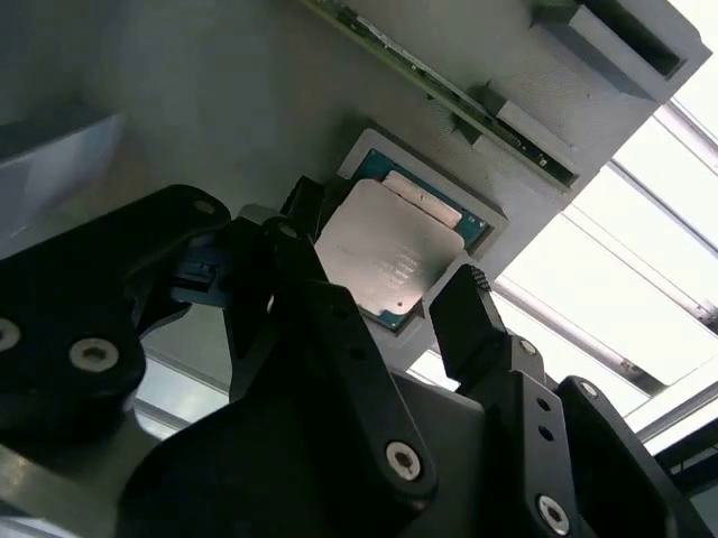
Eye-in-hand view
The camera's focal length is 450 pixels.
Work out how far the spot at (275, 224) is from the spot at (384, 319). [centimetres]
That's roughly 6.8 centimeters.
Using depth, how far is the spot at (367, 356) from the spot at (104, 75)? [centimetres]
It's about 12.5 centimeters.
Find the depth of the spot at (332, 136). [centimetres]
14.6 centimeters from the camera.
I'd like the distance from the camera to the spot at (104, 75). [centimetres]
Looks like 13.8 centimeters.
Between the spot at (332, 136) and the spot at (101, 327), how far is it? [centimetres]
Roughly 10.0 centimeters.
